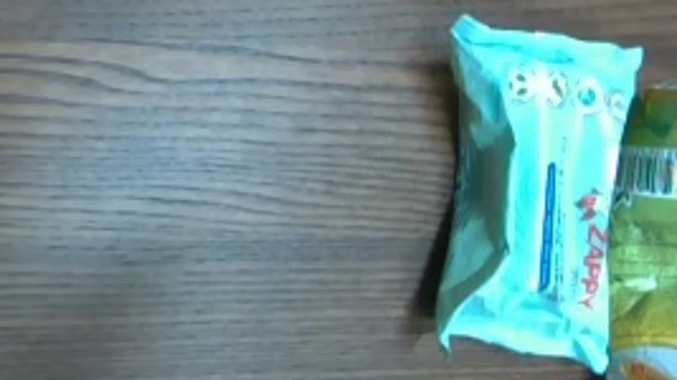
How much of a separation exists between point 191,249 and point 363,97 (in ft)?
0.293

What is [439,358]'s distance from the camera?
334 millimetres

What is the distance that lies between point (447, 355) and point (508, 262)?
0.159 feet

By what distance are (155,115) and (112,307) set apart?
0.233 ft

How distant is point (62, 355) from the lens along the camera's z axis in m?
0.280

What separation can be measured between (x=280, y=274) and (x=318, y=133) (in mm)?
56

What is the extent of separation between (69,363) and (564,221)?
0.611 ft

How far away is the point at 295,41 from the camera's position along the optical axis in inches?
12.37

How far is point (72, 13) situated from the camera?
283 millimetres

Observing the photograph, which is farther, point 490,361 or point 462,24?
point 490,361

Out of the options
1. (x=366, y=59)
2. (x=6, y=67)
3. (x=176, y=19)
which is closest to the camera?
(x=6, y=67)

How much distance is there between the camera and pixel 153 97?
293 mm

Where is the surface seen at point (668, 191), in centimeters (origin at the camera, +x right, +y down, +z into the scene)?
(12.6, 0.0, 34.4)

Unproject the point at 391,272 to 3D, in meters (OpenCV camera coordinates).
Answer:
(0.019, 0.032, 0.327)

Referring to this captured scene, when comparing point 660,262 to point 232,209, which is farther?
point 660,262

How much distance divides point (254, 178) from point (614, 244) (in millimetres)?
153

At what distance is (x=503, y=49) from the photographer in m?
0.312

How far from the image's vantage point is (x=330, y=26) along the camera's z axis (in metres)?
0.320

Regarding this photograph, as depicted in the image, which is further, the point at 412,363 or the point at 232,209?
the point at 412,363

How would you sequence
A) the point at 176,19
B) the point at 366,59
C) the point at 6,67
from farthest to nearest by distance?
the point at 366,59
the point at 176,19
the point at 6,67

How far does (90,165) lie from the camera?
0.933ft

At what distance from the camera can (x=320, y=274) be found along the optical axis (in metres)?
0.317

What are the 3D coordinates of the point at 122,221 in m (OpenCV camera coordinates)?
(-0.078, 0.011, 0.289)
